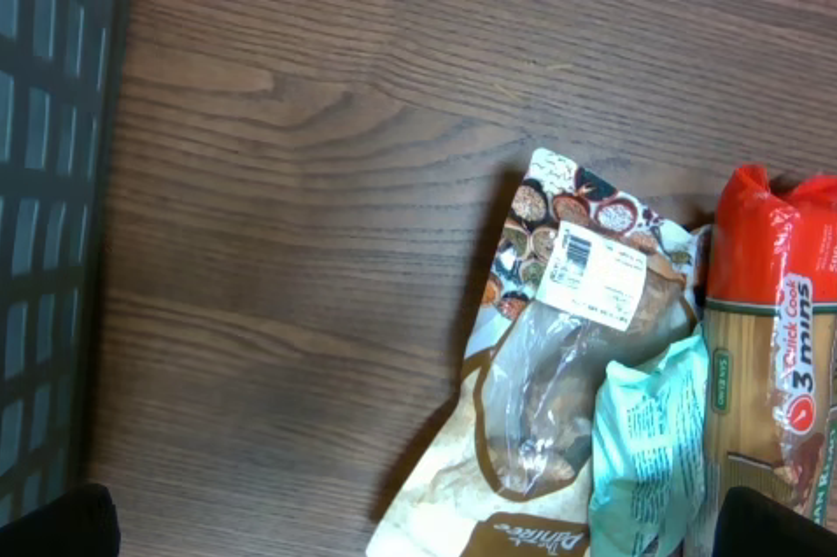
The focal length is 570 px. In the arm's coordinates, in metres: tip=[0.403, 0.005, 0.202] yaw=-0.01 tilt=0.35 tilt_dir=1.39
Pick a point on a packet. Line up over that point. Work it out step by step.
Packet: at (482, 528)
Going straight down, the gripper lands at: (383, 337)
Offset right in the image ≈ 0.051 m
Offset up in the image ≈ -0.096 m
Image right, in the arm's axes = (cos(yaw), sin(yaw)) = (cos(-0.01), sin(-0.01)) = (1.000, -0.010)
Image up, in the arm's axes = (-sin(yaw), cos(yaw)) = (0.010, 1.000)
Move = offset right · image right + offset up · image up = 0.051 · (1.000, -0.010) + (-0.096) · (0.010, 1.000) = (0.050, -0.097) m
Goal = tip + move = (0.403, 0.005) + (0.050, -0.097) = (0.453, -0.092) m
Length of the move = √(0.050² + (-0.097)²) = 0.109 m
Lined up already (within 0.02 m)? 0.109 ≥ 0.02, so no
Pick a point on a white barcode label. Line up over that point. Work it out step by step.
White barcode label: at (590, 288)
Going straight down, the gripper lands at: (383, 337)
Offset right in the image ≈ 0.100 m
Offset up in the image ≈ 0.028 m
Image right, in the arm's axes = (cos(yaw), sin(yaw)) = (cos(-0.01), sin(-0.01)) = (1.000, -0.010)
Image up, in the arm's axes = (-sin(yaw), cos(yaw)) = (0.010, 1.000)
Move = offset right · image right + offset up · image up = 0.100 · (1.000, -0.010) + 0.028 · (0.010, 1.000) = (0.100, 0.027) m
Goal = tip + move = (0.403, 0.005) + (0.100, 0.027) = (0.503, 0.032) m
Length of the move = √(0.100² + 0.027²) = 0.104 m
Lined up already (within 0.02 m)? 0.104 ≥ 0.02, so no
